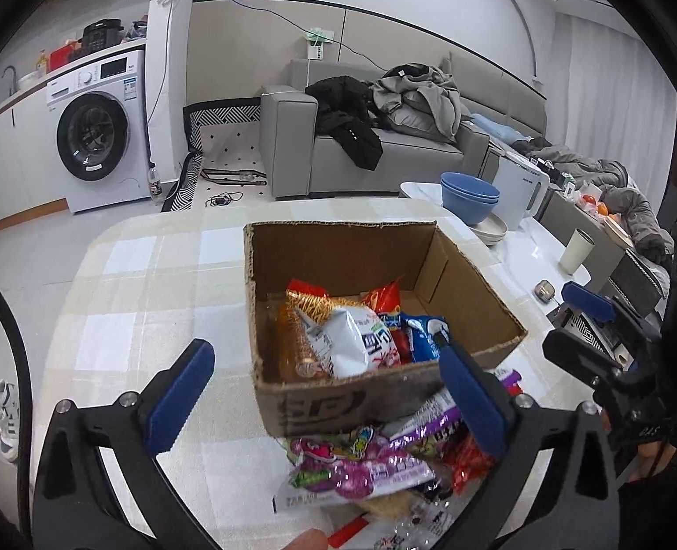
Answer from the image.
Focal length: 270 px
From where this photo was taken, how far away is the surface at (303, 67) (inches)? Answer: Estimated at 64.8in.
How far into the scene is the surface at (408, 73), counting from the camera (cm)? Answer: The surface at (408, 73) sits about 169.7cm away.
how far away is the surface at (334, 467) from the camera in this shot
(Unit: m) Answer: About 0.151m from the camera.
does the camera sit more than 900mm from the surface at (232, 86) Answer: yes
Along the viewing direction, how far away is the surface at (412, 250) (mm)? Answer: Estimated at 348mm.
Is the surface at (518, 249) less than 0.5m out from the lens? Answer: no
